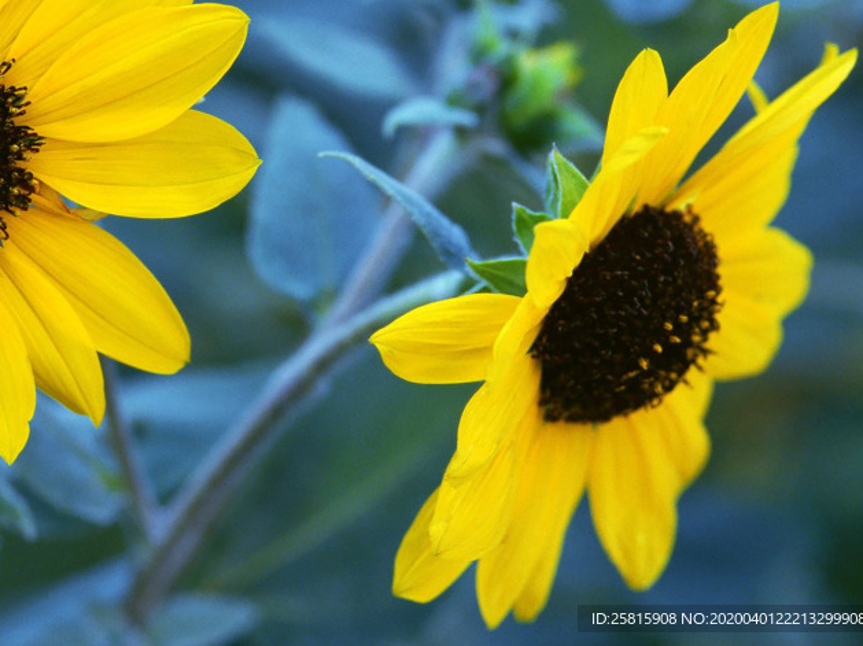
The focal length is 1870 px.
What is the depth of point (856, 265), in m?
0.292
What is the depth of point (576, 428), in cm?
18.6
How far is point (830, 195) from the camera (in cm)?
29.4
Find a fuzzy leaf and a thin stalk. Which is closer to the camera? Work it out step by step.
Fuzzy leaf: pixel (306, 207), depth ≈ 22.2 cm
Thin stalk: pixel (284, 388), depth ≈ 19.6 cm
Compare the depths: 19.6 < 22.2
Answer: thin stalk
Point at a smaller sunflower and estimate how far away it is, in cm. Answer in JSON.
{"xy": [612, 333], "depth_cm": 18.0}
